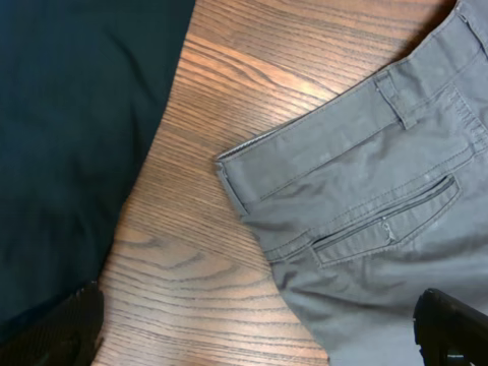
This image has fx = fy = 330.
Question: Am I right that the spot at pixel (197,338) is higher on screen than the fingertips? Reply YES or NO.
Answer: NO

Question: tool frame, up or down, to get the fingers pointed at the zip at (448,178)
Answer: down

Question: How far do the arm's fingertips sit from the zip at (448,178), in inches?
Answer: 9.6

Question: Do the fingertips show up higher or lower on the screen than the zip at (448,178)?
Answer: lower

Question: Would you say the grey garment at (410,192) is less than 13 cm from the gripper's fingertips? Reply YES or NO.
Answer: NO

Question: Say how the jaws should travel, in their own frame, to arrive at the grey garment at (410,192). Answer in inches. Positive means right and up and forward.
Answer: 4.9, -2.2, 6.9

